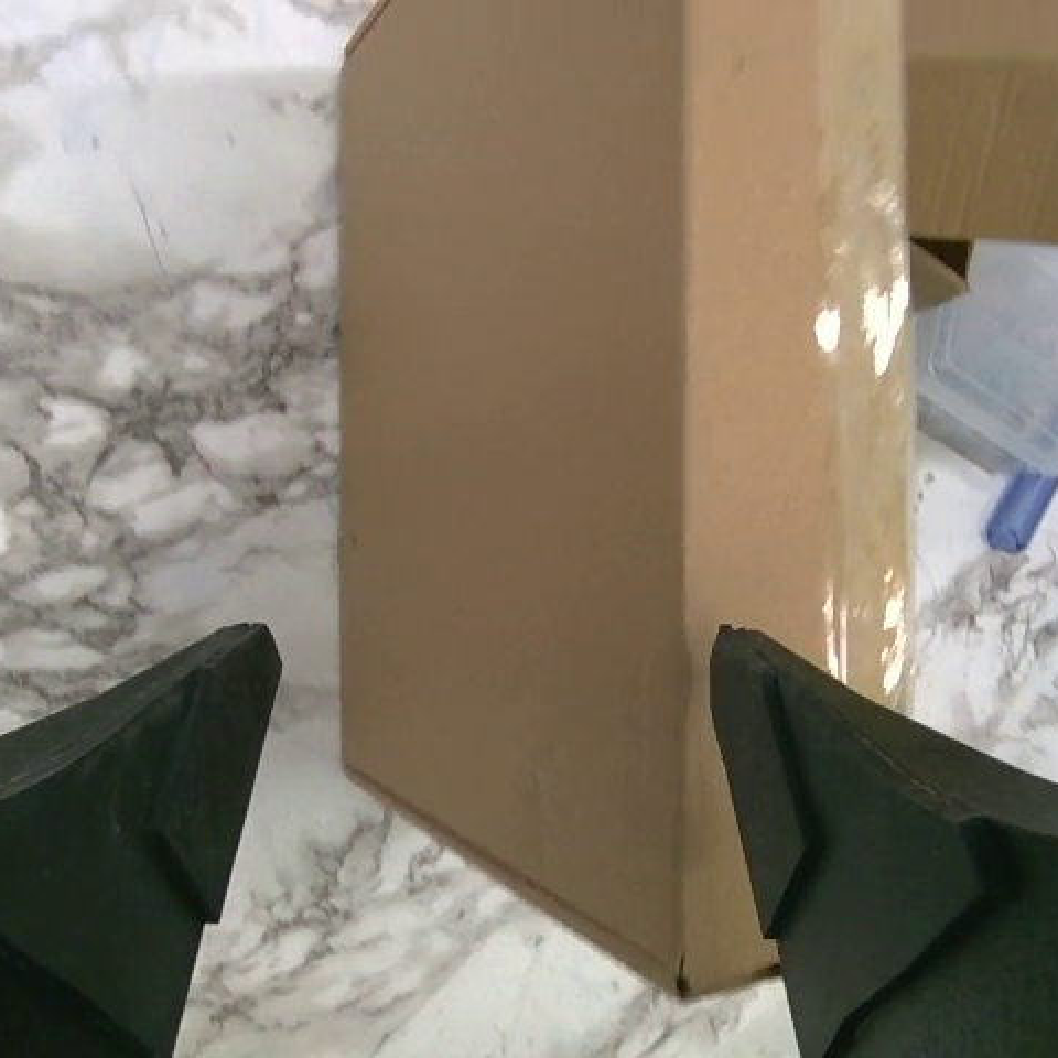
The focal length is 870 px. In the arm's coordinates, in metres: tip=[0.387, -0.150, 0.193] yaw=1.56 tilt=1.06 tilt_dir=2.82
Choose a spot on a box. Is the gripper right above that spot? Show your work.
Box: at (627, 263)
Going straight down, the gripper lands at: (270, 639)
Gap right in the picture ≈ 0.029 m
Gap up in the picture ≈ 0.074 m
Picture right, in the arm's axes = (cos(yaw), sin(yaw)) = (cos(1.56), sin(1.56)) = (0.011, 1.000)
Picture up, in the arm's axes = (-sin(yaw), cos(yaw)) = (-1.000, 0.011)
Move = gap right · picture right + gap up · picture up = 0.029 · (0.011, 1.000) + 0.074 · (-1.000, 0.011) = (-0.074, 0.030) m
Target = tip + move = (0.387, -0.150) + (-0.074, 0.030) = (0.313, -0.120) m
Length of the move = √((-0.074)² + 0.030²) = 0.080 m
Lined up (within 0.02 m)? 0.080 ≥ 0.02, so no
